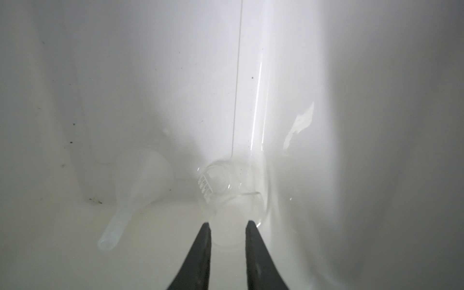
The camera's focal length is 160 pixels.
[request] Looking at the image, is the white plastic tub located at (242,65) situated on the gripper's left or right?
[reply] right
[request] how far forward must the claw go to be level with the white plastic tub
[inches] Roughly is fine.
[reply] 4
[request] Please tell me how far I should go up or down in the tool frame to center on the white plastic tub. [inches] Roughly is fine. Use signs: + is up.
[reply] 3
